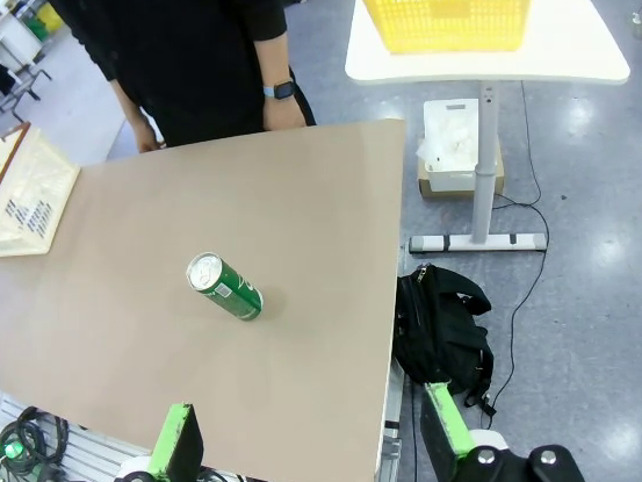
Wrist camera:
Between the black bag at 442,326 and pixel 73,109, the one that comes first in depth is the black bag at 442,326.
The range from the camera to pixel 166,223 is 77 centimetres.
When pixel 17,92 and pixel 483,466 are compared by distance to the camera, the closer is pixel 483,466.
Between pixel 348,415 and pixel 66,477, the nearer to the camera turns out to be pixel 348,415.
